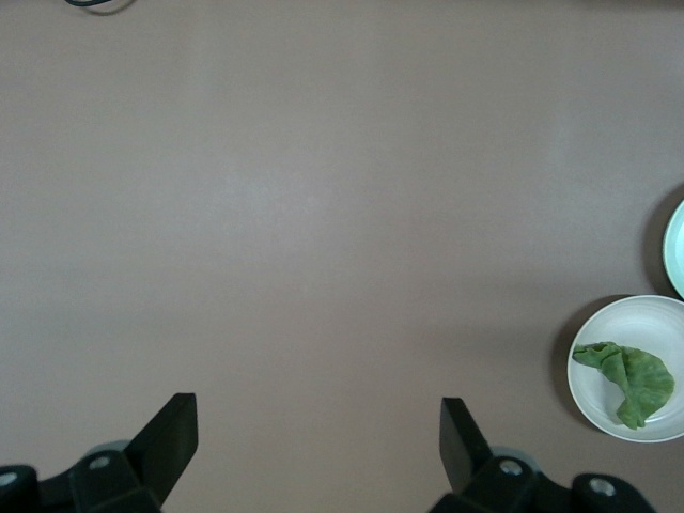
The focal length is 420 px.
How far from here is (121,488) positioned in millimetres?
96

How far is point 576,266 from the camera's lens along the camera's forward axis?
22.28 inches

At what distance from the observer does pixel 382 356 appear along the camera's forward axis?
1.974 feet

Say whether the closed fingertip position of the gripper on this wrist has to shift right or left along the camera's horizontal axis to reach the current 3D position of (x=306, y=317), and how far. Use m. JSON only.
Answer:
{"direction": "left", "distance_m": 0.047}

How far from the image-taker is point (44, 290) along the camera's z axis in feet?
2.135

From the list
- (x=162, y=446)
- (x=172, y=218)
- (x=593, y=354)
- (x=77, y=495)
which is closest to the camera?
(x=77, y=495)

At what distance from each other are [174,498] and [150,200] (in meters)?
0.468

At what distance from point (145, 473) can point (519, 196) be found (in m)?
0.562

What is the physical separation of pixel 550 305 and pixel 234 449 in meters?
0.513

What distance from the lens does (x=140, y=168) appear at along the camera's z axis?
623mm

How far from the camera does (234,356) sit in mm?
625

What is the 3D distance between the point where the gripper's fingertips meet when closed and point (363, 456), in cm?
50.5

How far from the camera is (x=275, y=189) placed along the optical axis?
604 millimetres

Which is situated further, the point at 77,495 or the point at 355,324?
the point at 355,324

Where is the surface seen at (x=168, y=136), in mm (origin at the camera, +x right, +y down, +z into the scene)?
(-264, -187, 615)

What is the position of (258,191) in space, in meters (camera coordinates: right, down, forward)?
(-0.128, -0.101, 0.606)

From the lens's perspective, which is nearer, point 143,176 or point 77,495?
point 77,495

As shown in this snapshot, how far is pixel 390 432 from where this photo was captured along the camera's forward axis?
607 mm

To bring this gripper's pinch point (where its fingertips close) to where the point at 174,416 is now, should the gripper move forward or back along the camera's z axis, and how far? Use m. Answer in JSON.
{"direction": "back", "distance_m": 0.032}

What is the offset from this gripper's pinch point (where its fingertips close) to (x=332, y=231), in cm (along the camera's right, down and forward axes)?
(-0.8, -10.5, 43.4)

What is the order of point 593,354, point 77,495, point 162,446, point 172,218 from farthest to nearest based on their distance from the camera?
point 172,218, point 593,354, point 162,446, point 77,495

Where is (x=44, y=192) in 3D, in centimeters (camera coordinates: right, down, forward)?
(-47.0, -10.7, 64.1)

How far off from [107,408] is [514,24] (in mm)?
828

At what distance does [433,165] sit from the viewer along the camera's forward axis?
1.898 ft

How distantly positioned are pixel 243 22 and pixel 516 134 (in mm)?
420

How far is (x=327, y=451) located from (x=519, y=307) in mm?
352

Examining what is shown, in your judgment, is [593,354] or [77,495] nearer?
[77,495]
